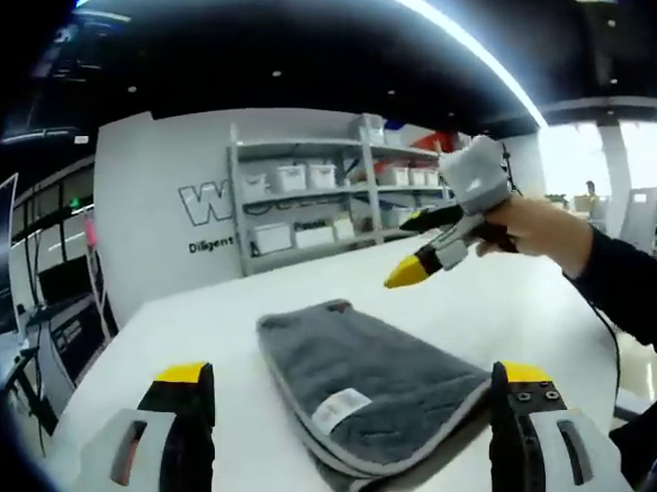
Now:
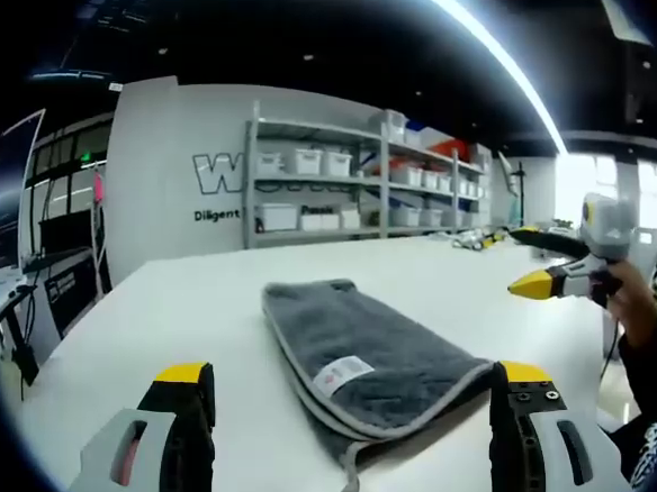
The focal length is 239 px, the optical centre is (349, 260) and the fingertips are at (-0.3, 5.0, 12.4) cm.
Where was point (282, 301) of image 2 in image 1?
[277, 333]
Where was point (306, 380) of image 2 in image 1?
[304, 418]
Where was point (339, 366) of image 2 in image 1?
[335, 402]
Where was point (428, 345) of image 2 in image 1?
[428, 363]
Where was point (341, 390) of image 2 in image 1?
[338, 427]
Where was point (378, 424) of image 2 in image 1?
[378, 460]
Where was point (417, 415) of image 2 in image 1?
[419, 446]
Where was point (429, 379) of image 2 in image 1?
[429, 406]
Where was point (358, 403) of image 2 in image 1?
[356, 440]
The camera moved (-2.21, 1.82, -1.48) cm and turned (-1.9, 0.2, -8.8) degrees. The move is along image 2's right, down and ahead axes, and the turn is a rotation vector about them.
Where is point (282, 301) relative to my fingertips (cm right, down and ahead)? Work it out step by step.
Match in image 1: (277, 333)
Lens distortion: too large to triangulate
Depth by eye ≈ 35.6 cm
Right of the camera ≈ -10.2 cm
Down from the camera ≈ 6.4 cm
Offset = (right, down, depth) - fingertips = (-10.2, 6.4, 35.6) - (-0.3, 5.0, 12.4) = (-9.9, 1.4, 23.2) cm
Would the fingertips close on that exact spot? no
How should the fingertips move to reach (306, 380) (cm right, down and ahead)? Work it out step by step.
Match in image 1: (304, 418)
Lens distortion: too large to triangulate
Depth by eye ≈ 18.9 cm
Right of the camera ≈ -3.7 cm
Down from the camera ≈ 10.6 cm
Offset = (right, down, depth) - fingertips = (-3.7, 10.6, 18.9) - (-0.3, 5.0, 12.4) = (-3.4, 5.6, 6.5) cm
Would the fingertips close on that exact spot? no
